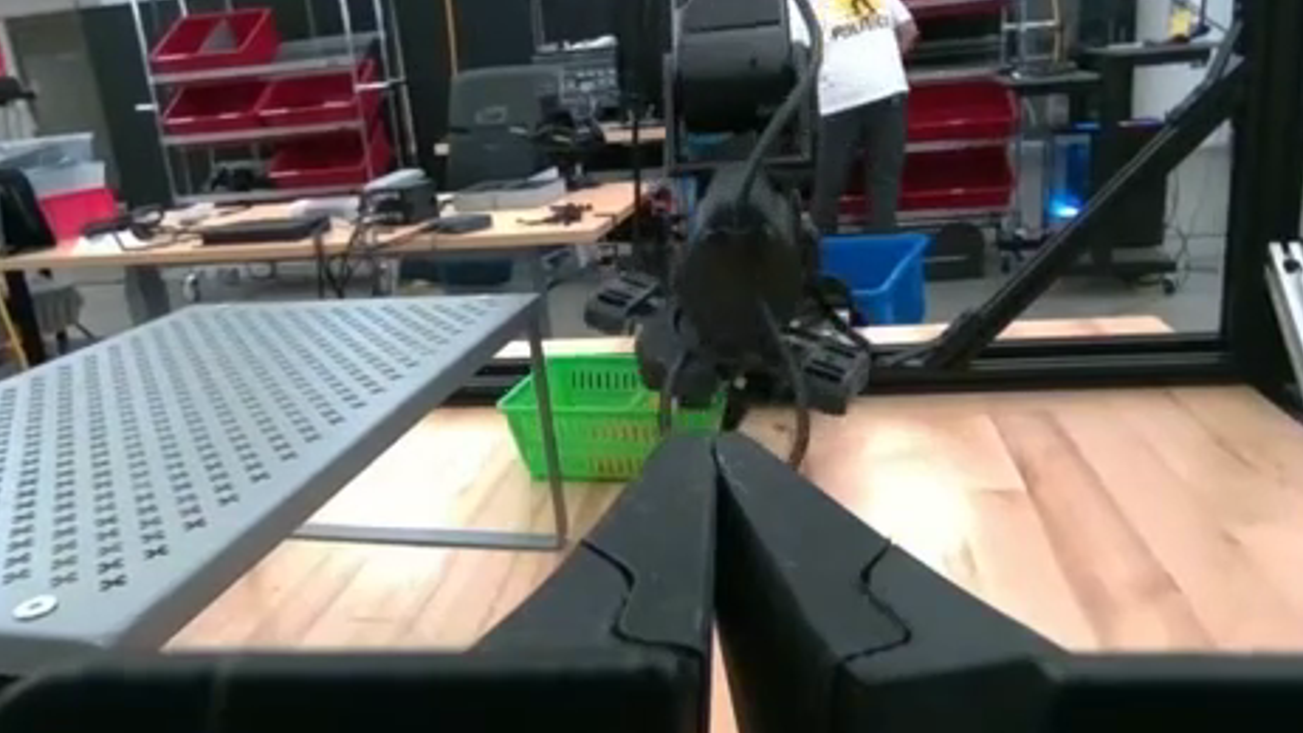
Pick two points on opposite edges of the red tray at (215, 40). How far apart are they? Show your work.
Actual size ~ 58.9 cm
Edges: (157, 47), (278, 34)
Apparent size = sqrt((278 - 157)**2 + (47 - 34)**2) = 122 px
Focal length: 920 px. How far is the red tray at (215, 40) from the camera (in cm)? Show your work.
Distance from the camera = focal length * actual size / apparent size = 920 * 58.9 / 122 = 444.2 cm
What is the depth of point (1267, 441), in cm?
58.6
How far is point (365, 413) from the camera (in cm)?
34.9
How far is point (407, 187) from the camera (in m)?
2.34
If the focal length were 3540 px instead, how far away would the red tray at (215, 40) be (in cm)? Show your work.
Distance from the camera = focal length * actual size / apparent size = 3540 * 58.9 / 122 = 1709.1 cm
